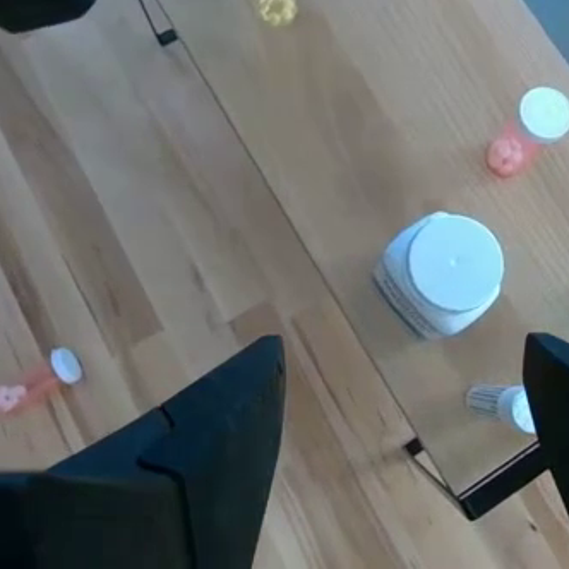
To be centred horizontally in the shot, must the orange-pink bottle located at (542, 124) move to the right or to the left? left
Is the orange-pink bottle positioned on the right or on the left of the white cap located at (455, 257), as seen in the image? right
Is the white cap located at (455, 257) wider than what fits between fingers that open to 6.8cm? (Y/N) N
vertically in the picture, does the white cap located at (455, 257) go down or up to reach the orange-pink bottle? up
